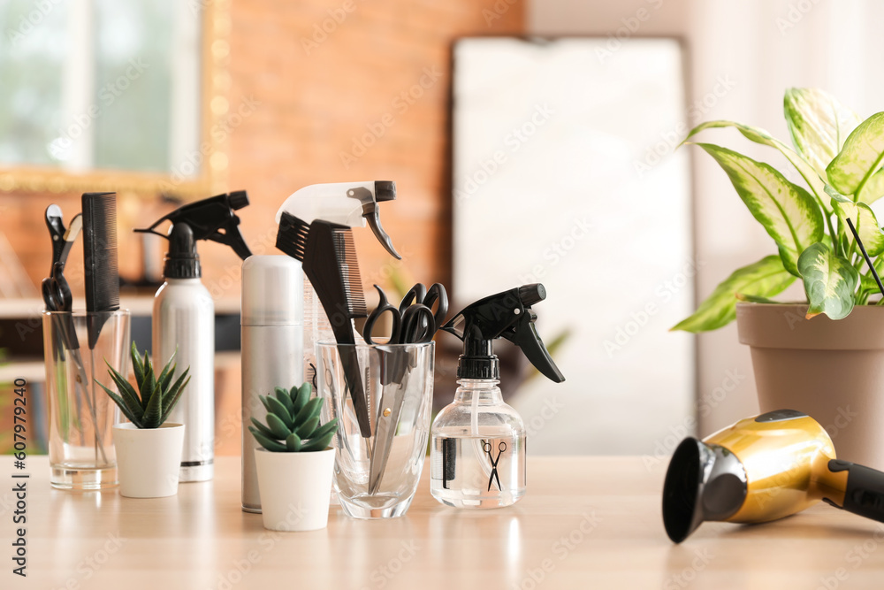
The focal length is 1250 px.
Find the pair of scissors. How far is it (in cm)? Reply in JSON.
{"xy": [400, 361], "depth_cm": 89.7}
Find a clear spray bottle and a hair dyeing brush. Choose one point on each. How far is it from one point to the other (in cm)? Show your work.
Clear spray bottle: pixel (483, 409), depth ≈ 95.0 cm
Hair dyeing brush: pixel (332, 289), depth ≈ 92.2 cm
Gap across the image ≈ 14.4 cm
Depth gap = 95.0 - 92.2 = 2.8 cm
Total distance = √(gap across the image² + depth gap²) = √(14.4² + 2.8²) = 14.7 cm
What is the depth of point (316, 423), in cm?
88.9
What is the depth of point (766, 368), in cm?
102.7
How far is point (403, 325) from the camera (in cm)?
91.3
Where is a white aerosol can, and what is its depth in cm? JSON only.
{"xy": [267, 348], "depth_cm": 95.4}
